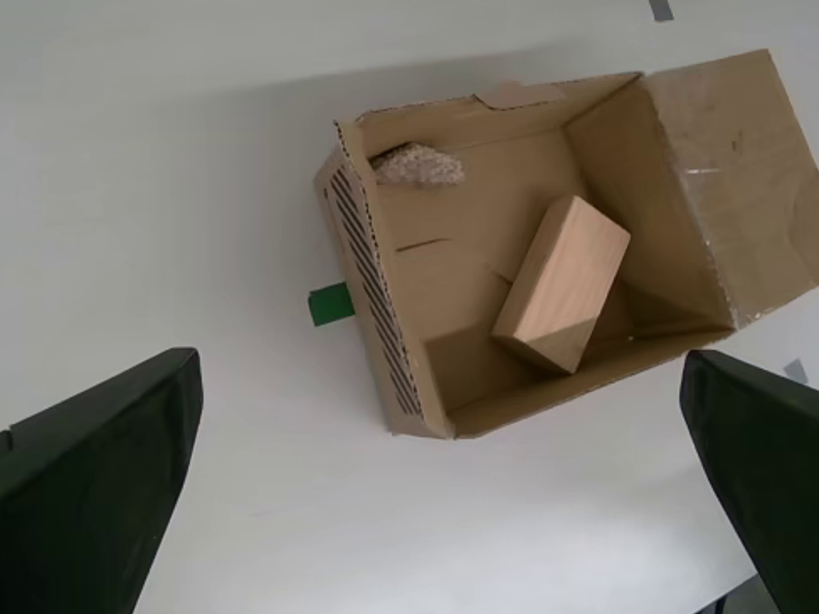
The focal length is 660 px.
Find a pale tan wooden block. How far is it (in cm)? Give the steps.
Position in the image: (564, 278)
Opposite edges: (530, 358), (597, 211)
Size in pixels = sqrt((597 - 530)^2 + (358 - 211)^2) = 162 px
Physical size: about 12.8 cm
Distance from the camera = focal length * physical size / size in pixels = 660 * 12.8 / 162 = 52.1 cm
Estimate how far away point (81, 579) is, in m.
0.071
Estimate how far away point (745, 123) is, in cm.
45.0
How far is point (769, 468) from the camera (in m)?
0.085
